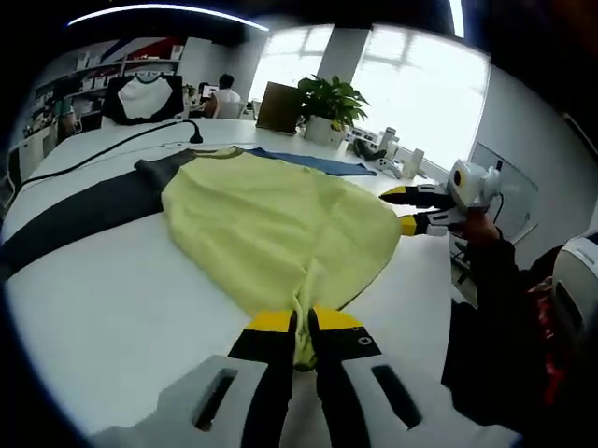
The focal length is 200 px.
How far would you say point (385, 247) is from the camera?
208 mm

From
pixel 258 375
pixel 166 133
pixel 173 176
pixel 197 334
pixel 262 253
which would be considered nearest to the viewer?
pixel 258 375

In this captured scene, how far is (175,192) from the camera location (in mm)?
199

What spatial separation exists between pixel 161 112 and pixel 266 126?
56.9 cm

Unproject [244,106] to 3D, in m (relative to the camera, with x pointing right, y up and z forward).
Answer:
(-0.867, 1.612, 2.328)

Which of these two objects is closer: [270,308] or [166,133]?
[270,308]

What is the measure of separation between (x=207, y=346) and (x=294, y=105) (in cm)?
103.4

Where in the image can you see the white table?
(112, 308)

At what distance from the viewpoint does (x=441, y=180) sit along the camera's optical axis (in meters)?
1.834

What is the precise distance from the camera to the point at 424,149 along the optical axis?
1923mm

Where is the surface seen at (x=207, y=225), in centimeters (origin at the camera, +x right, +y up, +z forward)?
(-9.5, -0.4, 17.3)

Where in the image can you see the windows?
(420,84)

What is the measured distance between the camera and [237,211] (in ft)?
0.681

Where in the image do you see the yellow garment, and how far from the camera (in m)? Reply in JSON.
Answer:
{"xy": [280, 224], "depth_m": 0.206}

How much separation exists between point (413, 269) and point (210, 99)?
111.61 inches

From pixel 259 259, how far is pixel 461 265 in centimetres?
231.0

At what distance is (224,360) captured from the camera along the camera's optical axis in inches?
2.17

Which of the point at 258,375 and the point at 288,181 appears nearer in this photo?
the point at 258,375

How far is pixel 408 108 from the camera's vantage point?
73.49 inches

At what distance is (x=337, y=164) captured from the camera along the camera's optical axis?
0.575 m
